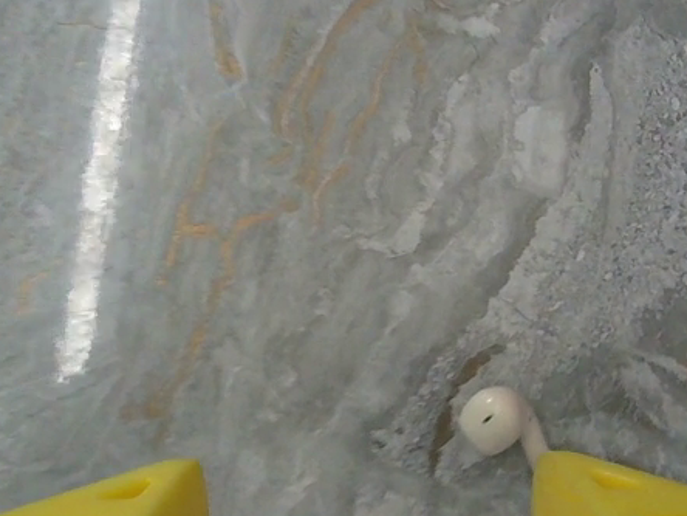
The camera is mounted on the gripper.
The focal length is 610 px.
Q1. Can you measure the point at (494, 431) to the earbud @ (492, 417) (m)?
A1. 0.004 meters.

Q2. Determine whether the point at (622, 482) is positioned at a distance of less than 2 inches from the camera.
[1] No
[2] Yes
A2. [1]

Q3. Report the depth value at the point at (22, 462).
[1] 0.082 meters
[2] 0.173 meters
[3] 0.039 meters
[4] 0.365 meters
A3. [2]

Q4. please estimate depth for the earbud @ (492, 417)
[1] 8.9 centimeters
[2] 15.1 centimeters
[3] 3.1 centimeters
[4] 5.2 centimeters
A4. [2]

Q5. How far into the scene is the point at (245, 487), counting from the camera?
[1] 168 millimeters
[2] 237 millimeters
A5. [1]

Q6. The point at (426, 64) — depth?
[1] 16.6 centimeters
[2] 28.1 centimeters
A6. [1]

